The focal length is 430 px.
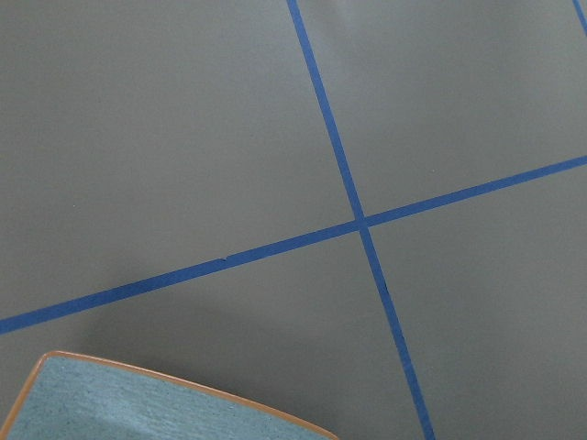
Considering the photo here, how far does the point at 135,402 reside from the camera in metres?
0.273

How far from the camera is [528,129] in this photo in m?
0.488

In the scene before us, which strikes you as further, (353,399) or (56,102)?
(353,399)

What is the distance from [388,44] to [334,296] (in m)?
0.272

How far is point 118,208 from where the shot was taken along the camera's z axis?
34.4 cm

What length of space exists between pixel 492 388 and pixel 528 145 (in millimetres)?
270

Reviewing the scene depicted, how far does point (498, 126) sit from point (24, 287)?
0.484 m

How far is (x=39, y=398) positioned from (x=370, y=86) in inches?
15.02

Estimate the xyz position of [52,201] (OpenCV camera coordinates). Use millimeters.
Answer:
(-188, -16, 331)

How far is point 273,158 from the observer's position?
1.283ft

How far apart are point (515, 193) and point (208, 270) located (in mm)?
341

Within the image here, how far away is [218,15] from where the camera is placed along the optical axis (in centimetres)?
40.0

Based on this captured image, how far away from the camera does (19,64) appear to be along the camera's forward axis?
1.119ft

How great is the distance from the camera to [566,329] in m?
0.454

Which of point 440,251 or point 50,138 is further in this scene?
point 440,251

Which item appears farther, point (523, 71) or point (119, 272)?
point (523, 71)

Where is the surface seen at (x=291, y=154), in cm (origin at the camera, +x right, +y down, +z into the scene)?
(-0.2, -6.3, 39.7)

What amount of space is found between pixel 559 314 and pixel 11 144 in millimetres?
543

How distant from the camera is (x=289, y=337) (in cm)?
36.7

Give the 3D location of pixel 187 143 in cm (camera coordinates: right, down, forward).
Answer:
(-9.2, -6.8, 37.0)

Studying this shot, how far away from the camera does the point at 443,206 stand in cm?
43.6

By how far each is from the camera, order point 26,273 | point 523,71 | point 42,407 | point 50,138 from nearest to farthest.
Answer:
point 42,407 < point 26,273 < point 50,138 < point 523,71

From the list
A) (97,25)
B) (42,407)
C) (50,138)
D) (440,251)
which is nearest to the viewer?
(42,407)
